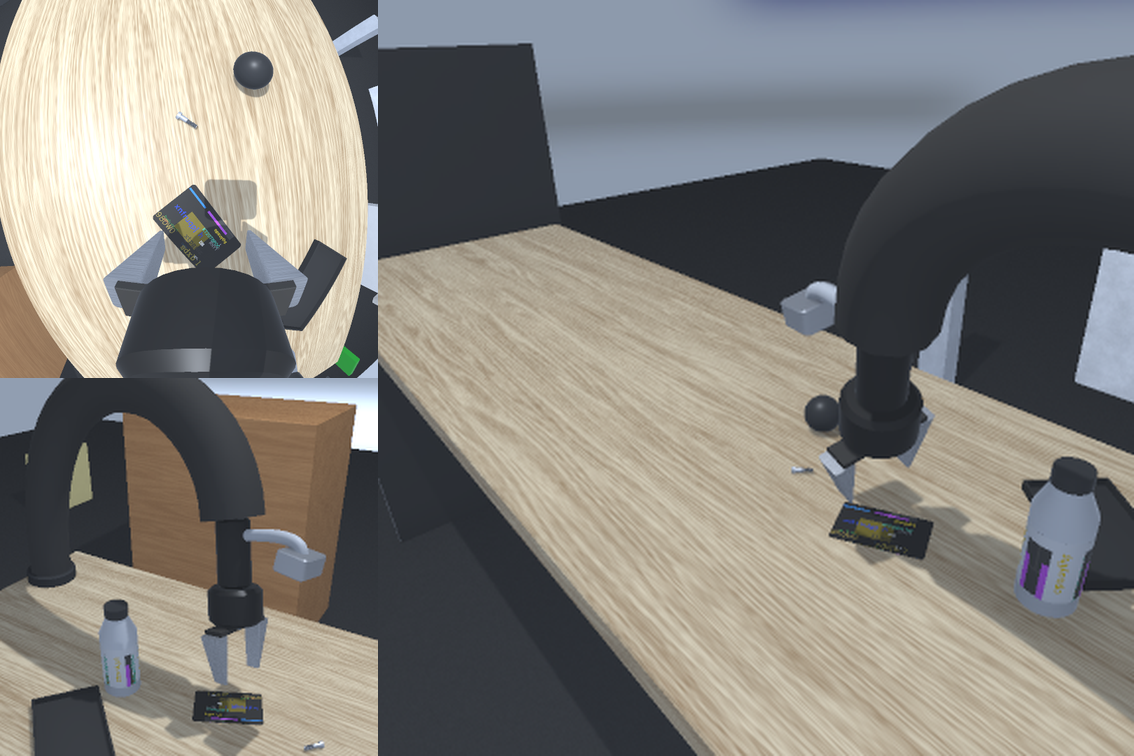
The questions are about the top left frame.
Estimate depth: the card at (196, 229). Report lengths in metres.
Roughly 0.20 m
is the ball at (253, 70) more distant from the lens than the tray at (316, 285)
No
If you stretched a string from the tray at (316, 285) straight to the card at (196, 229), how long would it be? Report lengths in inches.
Roughly 8 in
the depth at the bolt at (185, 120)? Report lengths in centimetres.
Roughly 18 cm
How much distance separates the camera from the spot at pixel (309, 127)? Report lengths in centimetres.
Roughly 21 cm
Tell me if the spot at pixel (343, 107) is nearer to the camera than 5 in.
No
